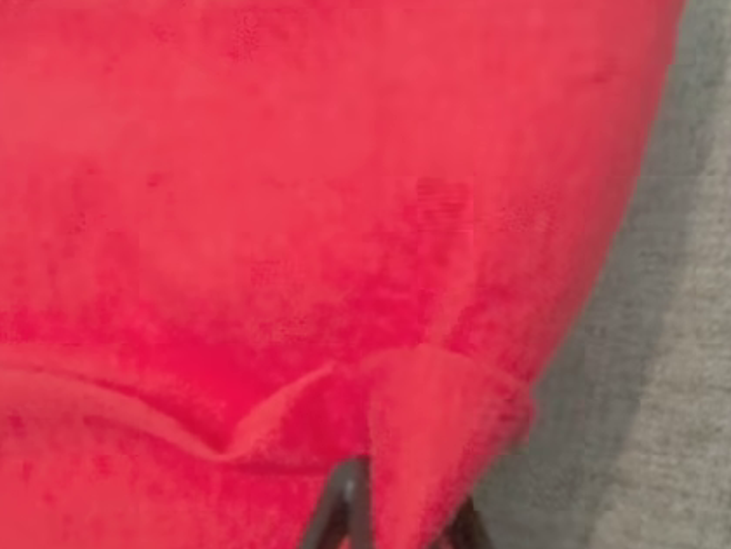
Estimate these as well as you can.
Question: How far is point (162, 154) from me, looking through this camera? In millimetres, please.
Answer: 124 mm

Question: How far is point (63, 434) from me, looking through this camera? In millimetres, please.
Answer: 117 mm

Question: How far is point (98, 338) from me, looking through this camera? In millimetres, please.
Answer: 121 mm

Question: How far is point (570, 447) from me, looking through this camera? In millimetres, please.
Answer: 114 mm

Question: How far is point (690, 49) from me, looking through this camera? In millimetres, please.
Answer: 129 mm

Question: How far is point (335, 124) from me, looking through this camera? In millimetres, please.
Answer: 114 mm

